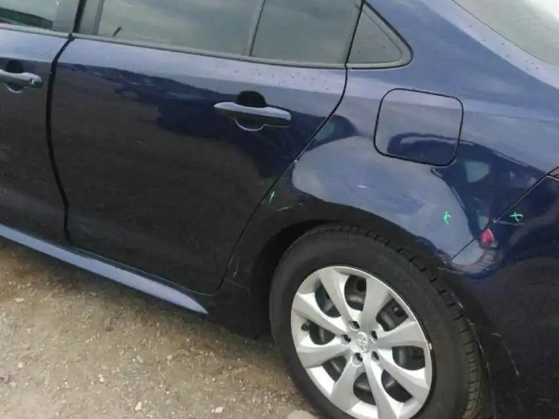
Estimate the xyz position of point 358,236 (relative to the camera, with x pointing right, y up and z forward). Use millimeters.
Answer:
(216, -70, 2517)

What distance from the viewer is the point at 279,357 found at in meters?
3.21

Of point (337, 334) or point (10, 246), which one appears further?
point (10, 246)

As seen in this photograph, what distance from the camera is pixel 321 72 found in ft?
8.43

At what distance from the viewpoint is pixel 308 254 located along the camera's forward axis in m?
2.66

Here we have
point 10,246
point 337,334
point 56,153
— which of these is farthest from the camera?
point 10,246

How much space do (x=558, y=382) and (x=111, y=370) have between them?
1493 millimetres

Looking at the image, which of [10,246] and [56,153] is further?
[10,246]

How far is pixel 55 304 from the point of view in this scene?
11.6 feet

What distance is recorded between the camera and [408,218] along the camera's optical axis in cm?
237

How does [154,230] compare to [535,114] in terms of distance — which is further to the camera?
[154,230]

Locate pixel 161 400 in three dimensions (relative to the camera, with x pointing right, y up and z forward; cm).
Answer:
(-37, -60, 302)

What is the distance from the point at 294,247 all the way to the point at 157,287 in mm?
653

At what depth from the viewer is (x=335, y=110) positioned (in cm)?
251

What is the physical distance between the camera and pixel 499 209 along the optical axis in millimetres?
2271

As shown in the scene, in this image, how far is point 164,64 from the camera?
113 inches

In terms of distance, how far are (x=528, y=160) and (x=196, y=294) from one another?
126 centimetres

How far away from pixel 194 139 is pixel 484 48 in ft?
3.07

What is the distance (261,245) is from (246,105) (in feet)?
1.39

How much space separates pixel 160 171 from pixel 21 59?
0.72 metres

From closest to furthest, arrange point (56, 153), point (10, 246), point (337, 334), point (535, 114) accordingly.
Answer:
point (535, 114), point (337, 334), point (56, 153), point (10, 246)

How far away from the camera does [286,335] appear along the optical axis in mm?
2849

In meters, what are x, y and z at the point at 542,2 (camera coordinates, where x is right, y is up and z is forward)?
(0.74, 0.58, 2.52)
